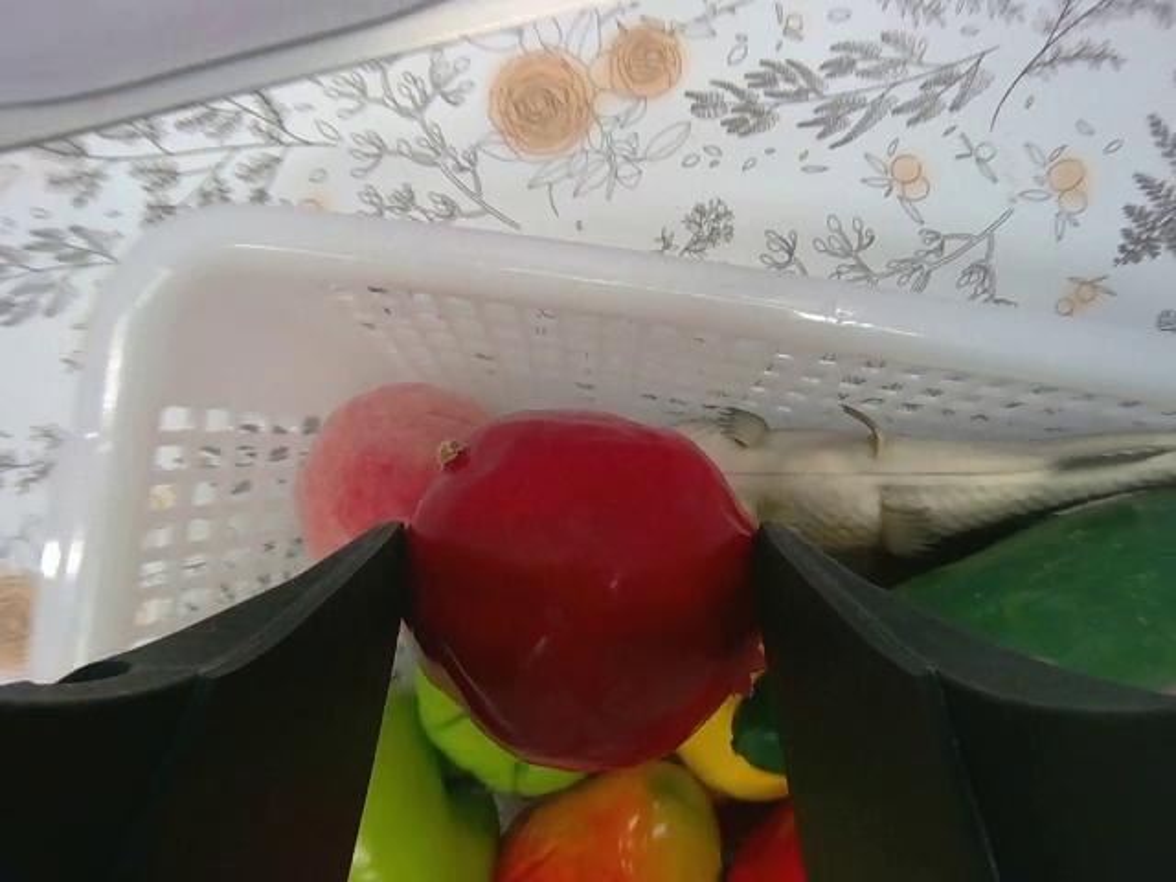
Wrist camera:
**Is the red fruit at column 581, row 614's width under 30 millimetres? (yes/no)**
No.

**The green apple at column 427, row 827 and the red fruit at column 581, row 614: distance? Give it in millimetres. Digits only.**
124

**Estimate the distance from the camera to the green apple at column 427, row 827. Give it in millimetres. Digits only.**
201

